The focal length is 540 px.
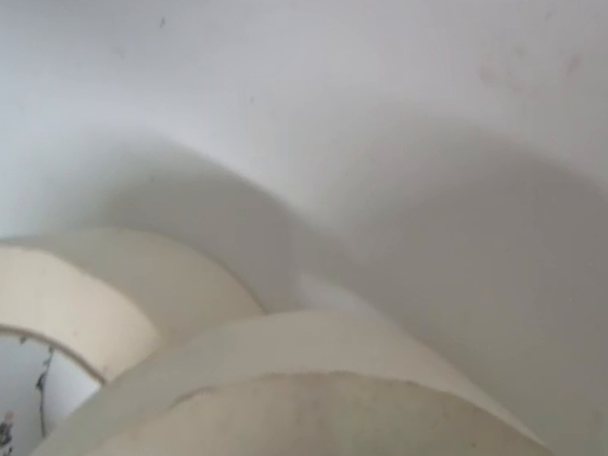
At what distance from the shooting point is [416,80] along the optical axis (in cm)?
12.5

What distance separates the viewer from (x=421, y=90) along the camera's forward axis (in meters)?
0.125

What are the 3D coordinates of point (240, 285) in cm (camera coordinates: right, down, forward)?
(-1.5, 1.5, 15.2)

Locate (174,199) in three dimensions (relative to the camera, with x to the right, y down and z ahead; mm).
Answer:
(-33, -7, 160)

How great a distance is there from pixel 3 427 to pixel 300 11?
0.135 metres

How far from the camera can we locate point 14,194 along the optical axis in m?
0.187

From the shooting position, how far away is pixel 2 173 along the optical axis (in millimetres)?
188

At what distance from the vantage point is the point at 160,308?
127 millimetres

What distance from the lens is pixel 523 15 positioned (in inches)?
4.43

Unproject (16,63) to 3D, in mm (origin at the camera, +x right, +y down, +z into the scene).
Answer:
(-80, -44, 181)

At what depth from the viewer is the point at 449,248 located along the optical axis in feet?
0.410

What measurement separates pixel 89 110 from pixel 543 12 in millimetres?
125

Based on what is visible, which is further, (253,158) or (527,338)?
(253,158)

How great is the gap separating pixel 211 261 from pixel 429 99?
0.071m

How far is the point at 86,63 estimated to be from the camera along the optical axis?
0.169 meters

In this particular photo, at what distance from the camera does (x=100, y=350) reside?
0.126m

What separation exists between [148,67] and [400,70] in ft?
0.233

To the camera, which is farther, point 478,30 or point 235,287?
point 235,287

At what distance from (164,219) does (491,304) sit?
9.3 centimetres

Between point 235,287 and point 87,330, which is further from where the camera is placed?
point 235,287

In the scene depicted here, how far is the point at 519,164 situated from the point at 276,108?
0.205ft
